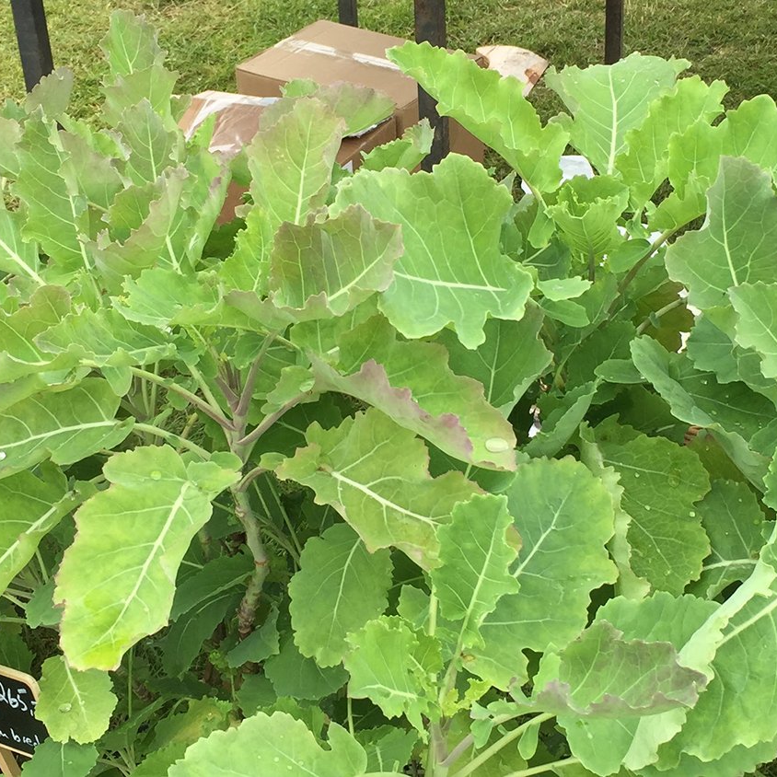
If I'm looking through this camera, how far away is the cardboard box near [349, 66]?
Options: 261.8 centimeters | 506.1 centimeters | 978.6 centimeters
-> 261.8 centimeters
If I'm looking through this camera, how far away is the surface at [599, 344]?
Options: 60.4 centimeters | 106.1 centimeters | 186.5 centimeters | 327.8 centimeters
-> 106.1 centimeters
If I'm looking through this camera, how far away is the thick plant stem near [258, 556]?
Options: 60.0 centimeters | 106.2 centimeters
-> 106.2 centimeters
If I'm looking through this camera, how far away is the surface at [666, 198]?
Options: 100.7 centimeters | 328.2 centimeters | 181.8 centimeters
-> 100.7 centimeters
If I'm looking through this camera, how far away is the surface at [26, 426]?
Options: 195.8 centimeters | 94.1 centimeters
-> 94.1 centimeters
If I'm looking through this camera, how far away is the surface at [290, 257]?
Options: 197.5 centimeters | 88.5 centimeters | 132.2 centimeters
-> 88.5 centimeters
